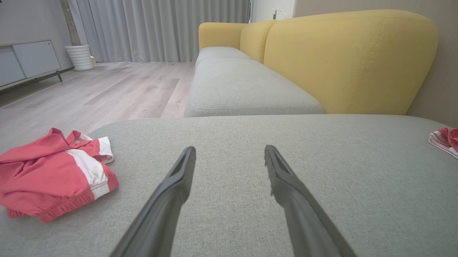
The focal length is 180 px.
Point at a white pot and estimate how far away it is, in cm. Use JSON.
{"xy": [81, 55], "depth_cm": 262.3}
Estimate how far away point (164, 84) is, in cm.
208.1
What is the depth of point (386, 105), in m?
0.644
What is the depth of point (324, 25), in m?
0.774
